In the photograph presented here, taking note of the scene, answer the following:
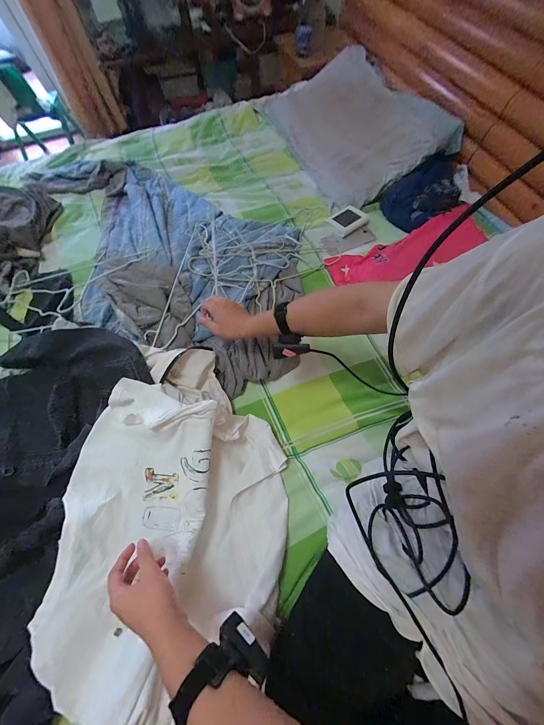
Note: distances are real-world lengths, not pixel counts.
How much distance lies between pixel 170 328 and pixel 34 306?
0.377m

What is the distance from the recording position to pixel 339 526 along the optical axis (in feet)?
1.403

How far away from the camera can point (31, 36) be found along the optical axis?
1.331 meters

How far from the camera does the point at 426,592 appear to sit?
344 mm

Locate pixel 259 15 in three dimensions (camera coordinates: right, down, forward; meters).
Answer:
(-0.055, -1.573, 1.235)

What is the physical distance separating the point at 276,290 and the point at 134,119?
70.00 inches

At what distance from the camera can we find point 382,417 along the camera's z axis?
0.597 m

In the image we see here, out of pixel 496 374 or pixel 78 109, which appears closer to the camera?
pixel 496 374

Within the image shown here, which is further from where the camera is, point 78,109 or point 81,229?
point 78,109

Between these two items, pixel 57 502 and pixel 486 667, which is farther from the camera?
pixel 57 502

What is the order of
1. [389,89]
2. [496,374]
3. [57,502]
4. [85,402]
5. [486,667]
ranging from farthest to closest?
[389,89] → [85,402] → [57,502] → [486,667] → [496,374]

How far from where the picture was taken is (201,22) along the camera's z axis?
1.239m

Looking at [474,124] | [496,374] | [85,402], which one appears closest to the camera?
[496,374]

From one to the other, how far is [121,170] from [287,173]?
576 mm

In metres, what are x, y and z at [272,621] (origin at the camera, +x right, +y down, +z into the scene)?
(0.000, 0.405, 0.427)

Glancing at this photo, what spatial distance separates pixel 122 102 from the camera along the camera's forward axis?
1571 mm

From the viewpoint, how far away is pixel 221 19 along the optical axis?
4.065 ft

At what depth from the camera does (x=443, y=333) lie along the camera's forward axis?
0.965 ft

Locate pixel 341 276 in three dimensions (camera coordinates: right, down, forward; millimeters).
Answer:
(193, -238, 757)

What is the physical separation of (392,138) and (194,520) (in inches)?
42.94

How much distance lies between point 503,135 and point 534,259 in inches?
30.46

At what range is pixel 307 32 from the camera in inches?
39.45

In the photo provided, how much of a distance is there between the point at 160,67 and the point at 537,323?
200.6 centimetres
